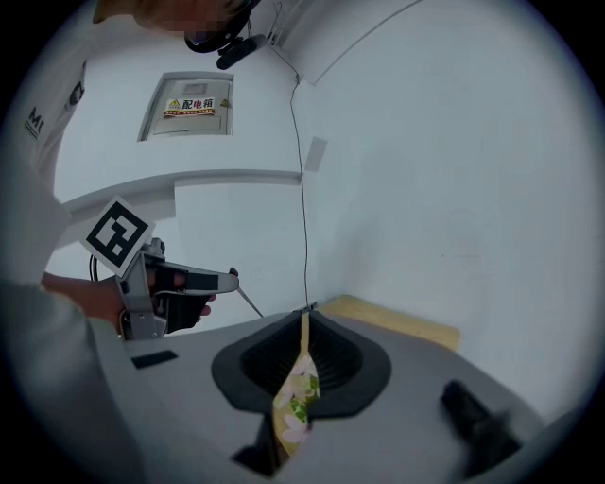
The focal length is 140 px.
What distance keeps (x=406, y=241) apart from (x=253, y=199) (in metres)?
0.721

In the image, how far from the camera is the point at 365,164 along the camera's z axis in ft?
1.891

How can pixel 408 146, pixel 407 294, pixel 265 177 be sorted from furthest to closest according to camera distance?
pixel 265 177
pixel 407 294
pixel 408 146

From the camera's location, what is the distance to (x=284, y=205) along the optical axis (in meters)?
0.787

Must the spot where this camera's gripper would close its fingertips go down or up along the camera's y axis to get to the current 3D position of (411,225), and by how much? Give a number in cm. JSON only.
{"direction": "up", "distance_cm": 11.0}

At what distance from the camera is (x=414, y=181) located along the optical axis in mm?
419

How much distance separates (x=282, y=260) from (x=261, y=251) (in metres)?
0.127

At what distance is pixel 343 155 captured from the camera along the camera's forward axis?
0.662 meters

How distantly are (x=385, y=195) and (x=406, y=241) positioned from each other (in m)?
0.206

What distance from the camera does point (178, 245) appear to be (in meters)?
0.574

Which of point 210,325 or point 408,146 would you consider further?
point 210,325

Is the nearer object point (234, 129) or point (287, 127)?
point (234, 129)

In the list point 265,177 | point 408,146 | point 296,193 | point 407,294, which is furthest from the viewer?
point 296,193

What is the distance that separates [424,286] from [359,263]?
321 millimetres

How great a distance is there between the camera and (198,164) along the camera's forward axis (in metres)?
0.496

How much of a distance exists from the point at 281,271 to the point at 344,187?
1.850 feet

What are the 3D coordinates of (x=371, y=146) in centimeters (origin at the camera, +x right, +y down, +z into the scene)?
(30.0, -41.8, 52.5)

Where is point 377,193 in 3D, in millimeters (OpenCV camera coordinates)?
(317, -204, 556)

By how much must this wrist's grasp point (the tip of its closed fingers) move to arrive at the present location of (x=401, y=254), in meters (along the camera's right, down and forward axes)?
(0.401, 0.004, 0.403)

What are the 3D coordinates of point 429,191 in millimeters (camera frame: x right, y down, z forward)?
(433, -170, 381)

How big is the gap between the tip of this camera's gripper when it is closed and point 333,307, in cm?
66.6

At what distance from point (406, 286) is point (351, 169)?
0.594m

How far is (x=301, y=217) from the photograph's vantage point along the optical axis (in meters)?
0.847

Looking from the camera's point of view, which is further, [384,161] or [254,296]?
[254,296]

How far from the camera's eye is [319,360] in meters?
0.082

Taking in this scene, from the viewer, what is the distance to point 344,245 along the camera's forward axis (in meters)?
0.762

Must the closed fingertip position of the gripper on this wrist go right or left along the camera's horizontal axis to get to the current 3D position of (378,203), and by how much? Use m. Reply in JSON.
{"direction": "right", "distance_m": 0.329}
